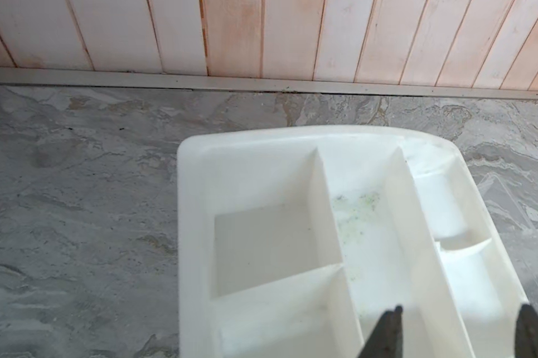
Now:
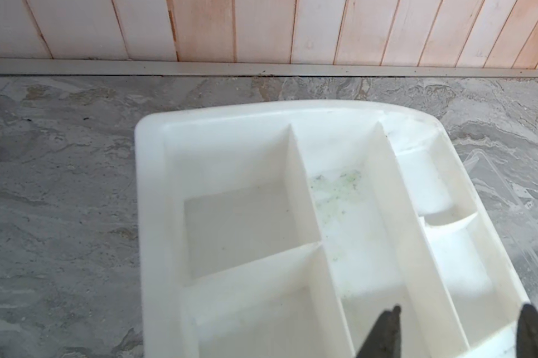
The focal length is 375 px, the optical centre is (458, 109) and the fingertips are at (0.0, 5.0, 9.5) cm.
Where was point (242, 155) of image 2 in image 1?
[270, 175]
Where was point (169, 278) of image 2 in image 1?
[203, 294]
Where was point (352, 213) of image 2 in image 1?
[370, 234]
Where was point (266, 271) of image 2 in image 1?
[290, 290]
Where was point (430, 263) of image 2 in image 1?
[444, 287]
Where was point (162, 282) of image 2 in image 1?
[196, 296]
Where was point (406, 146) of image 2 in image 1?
[424, 170]
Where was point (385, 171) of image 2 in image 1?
[403, 195]
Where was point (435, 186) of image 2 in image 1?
[451, 210]
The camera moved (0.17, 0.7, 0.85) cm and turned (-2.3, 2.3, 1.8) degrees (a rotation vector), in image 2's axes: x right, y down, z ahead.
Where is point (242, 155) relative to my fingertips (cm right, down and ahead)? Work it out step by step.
Match in image 1: (270, 175)
Lens distortion: small
With the camera's turn undone = (270, 175) rotated by (2.3, -2.3, -1.8) degrees = (254, 167)
Parallax in x = 254 - 242 = 12 px
Pixels from centre = 254 - 458 = -204 px
Depth = (focal length · move right - pixels from centre · move ahead) / parallax = (375 · 0.17 - (-204) · 0.85) / 12 = (63.75 - (-173.4)) / 12 = 237.15 / 12 = 19.8 cm
Right of the camera = (x - centre x) · depth / focal length = (242 - 458) · 19.8 / 375 = -11.4 cm
Down from the camera = (y - centre y) · depth / focal length = (155 - 109) · 19.8 / 375 = 2.4 cm
Offset = (right, down, depth) - fingertips = (-11.4, 2.4, 19.8) - (0.0, 5.0, 9.5) = (-11.4, -2.6, 10.3) cm
Is that point where the fingertips would close? no
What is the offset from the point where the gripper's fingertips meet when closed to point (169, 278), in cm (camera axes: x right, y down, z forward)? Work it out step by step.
Match in image 1: (203, 294)
Lens distortion: small
With the camera's turn undone = (203, 294) rotated by (2.3, -2.3, -1.8) degrees = (191, 289)
Parallax in x = 191 - 169 = 22 px
Pixels from centre = 191 - 458 = -267 px
Depth = (focal length · move right - pixels from centre · move ahead) / parallax = (375 · 0.17 - (-267) · 0.85) / 22 = (63.75 - (-226.95)) / 22 = 290.7 / 22 = 13.2 cm
Right of the camera ≈ -10.2 cm
Down from the camera ≈ 5.6 cm
Offset = (right, down, depth) - fingertips = (-10.2, 5.6, 13.2) - (0.0, 5.0, 9.5) = (-10.2, 0.6, 3.7) cm
Is that point where the fingertips would close? no
